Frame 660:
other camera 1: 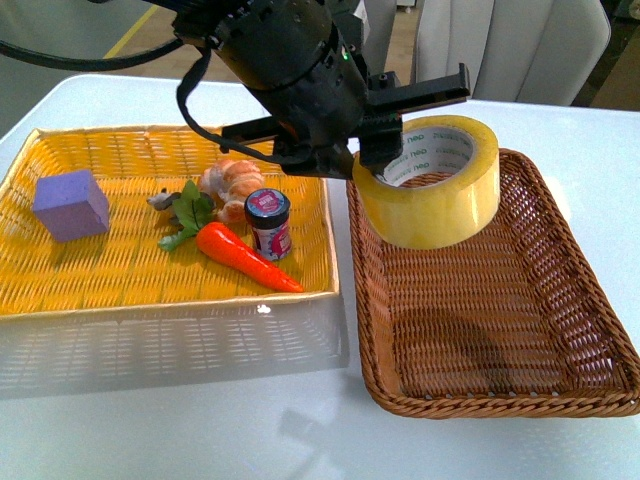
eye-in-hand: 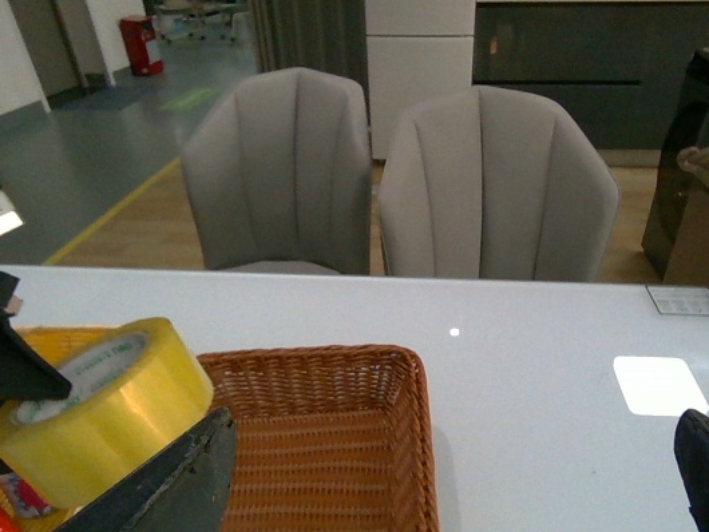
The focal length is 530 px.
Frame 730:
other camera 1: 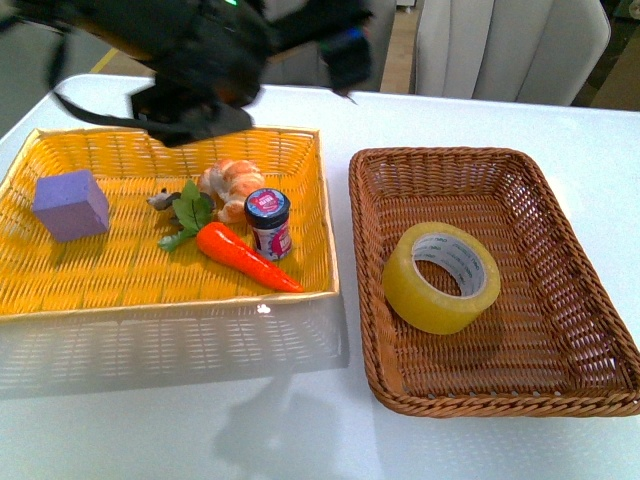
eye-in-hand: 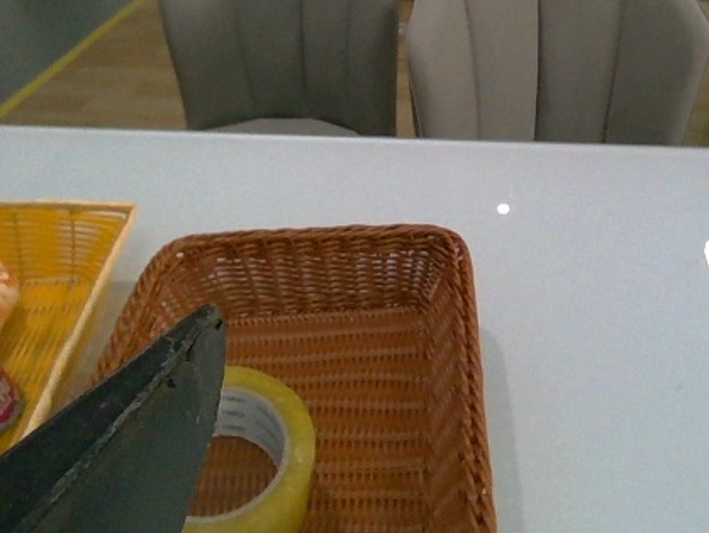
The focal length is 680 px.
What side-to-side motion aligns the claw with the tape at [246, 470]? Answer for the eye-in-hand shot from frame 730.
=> Left: 13.8 centimetres
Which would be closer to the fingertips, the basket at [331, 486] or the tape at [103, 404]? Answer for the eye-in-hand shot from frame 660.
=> The tape
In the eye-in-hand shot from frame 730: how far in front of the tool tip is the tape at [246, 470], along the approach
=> ~20.0 centimetres
